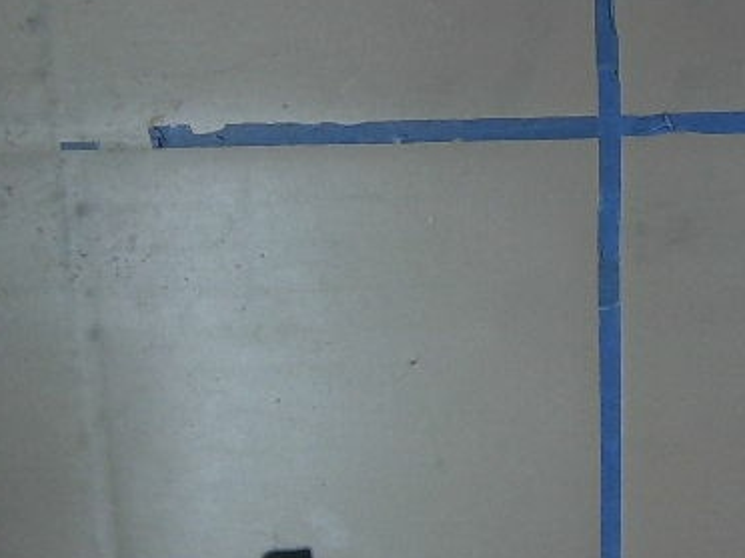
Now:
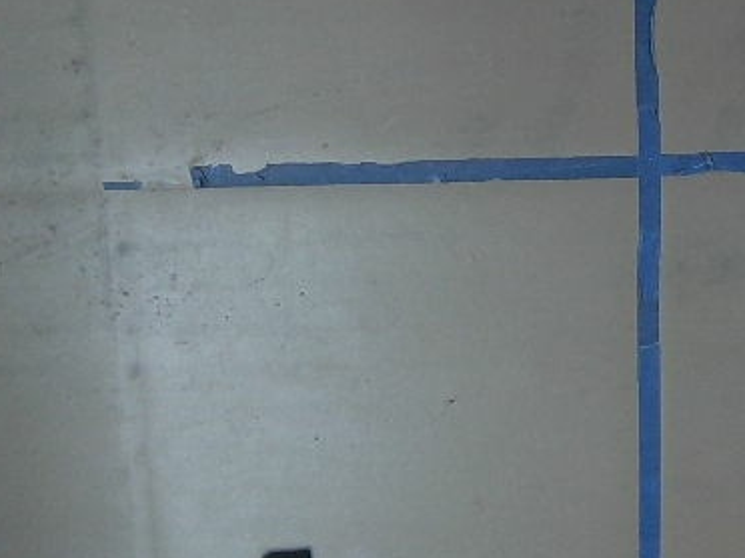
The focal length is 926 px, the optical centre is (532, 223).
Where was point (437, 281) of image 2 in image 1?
[398, 242]
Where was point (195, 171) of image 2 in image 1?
[153, 131]
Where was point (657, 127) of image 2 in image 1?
[617, 87]
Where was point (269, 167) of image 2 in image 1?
[228, 127]
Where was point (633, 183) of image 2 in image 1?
[593, 143]
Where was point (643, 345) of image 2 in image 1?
[604, 305]
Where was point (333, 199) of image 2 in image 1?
[293, 159]
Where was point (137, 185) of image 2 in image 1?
[95, 145]
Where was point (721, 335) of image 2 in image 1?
[681, 295]
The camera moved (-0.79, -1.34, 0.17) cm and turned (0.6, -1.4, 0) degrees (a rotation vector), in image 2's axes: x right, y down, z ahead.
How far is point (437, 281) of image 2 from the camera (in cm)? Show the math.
In image 1: (398, 242)
Lens distortion: small
Corrected for the turn = (398, 242) rotated by (-0.6, 1.4, 0) degrees = (421, 252)
Parallax in y = 252 - 281 = -29 px
Pixels from centre = 252 - 223 = 29 px
Depth = (focal length · move down - pixels from centre · move ahead) / parallax = (926 · (-1.34) - 29 · 0.17) / (-29) = (-1240.84 - 4.93) / (-29) = -1245.77 / (-29) = 43.0 cm
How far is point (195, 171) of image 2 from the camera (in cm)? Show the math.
In image 1: (153, 131)
Lens distortion: small
Corrected for the turn = (153, 131) rotated by (-0.6, 1.4, 0) degrees = (180, 142)
Parallax in y = 142 - 171 = -29 px
Pixels from centre = 142 - 223 = -81 px
Depth = (focal length · move down - pixels from centre · move ahead) / parallax = (926 · (-1.34) - (-81) · 0.17) / (-29) = (-1240.84 - (-13.77)) / (-29) = -1227.07 / (-29) = 42.3 cm
